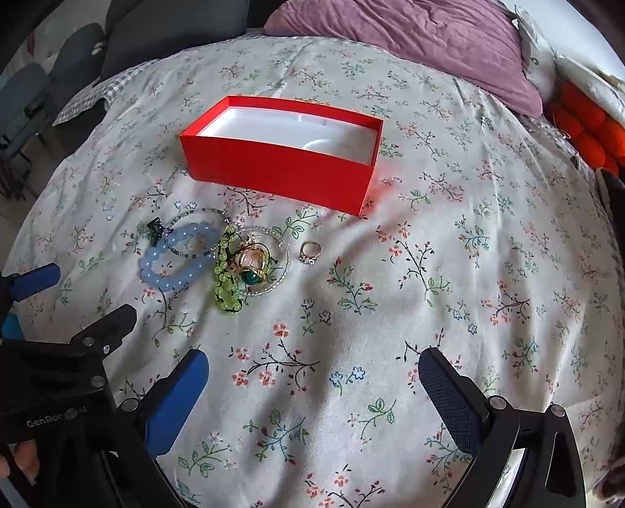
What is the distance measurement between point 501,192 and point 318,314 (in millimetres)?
295

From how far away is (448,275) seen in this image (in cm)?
19.8

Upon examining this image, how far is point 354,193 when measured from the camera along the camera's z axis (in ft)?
0.672

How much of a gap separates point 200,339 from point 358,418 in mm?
122

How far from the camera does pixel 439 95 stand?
0.347m

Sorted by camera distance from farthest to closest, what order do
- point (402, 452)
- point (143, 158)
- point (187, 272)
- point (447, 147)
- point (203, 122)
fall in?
point (447, 147)
point (143, 158)
point (203, 122)
point (187, 272)
point (402, 452)

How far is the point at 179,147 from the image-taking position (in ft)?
0.866

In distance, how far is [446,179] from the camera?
263mm

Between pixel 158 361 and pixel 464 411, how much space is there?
18.6 centimetres

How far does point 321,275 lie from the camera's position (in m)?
0.196

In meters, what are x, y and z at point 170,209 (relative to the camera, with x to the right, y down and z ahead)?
(-0.139, -0.047, 0.217)

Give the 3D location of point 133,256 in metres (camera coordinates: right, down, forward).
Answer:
(-0.165, -0.002, 0.190)

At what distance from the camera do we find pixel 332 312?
17.7 centimetres

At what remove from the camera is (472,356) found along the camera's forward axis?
0.513ft

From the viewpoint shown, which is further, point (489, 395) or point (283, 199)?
point (283, 199)

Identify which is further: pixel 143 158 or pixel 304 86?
pixel 304 86

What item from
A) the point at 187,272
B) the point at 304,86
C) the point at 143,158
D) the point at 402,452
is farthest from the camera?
the point at 304,86

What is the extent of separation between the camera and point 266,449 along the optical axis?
0.122 metres

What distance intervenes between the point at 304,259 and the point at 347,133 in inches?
5.36

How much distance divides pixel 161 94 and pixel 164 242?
448 millimetres

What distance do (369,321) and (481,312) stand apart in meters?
0.107

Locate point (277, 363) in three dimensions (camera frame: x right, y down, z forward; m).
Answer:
(-0.024, 0.074, 0.157)

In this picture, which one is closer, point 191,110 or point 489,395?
point 489,395
